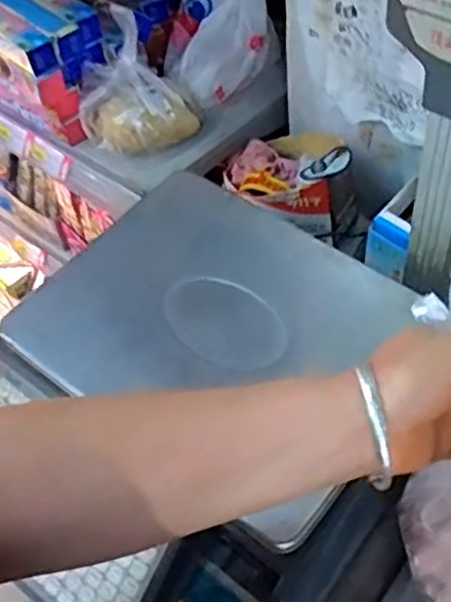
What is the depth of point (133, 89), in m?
0.810
